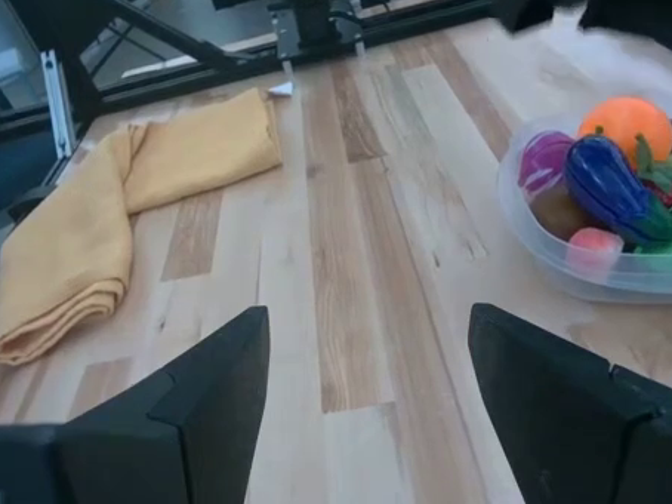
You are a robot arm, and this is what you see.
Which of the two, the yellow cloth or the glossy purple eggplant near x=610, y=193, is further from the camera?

the yellow cloth

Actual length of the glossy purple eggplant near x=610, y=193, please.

7 cm

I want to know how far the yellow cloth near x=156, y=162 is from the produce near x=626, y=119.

46 cm

